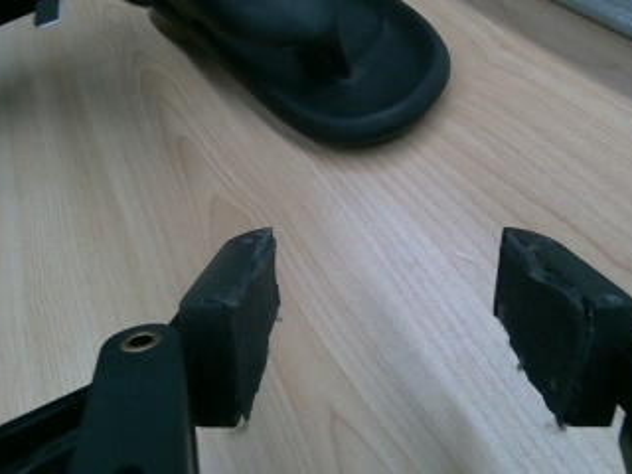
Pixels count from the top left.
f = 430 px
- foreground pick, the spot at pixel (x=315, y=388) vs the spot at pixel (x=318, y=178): spot at pixel (x=315, y=388)
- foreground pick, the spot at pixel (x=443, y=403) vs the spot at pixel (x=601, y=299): spot at pixel (x=601, y=299)
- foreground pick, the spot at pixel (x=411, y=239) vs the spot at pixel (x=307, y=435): spot at pixel (x=307, y=435)
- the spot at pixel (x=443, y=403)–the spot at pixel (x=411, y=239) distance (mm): 71
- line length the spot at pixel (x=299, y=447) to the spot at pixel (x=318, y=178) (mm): 126
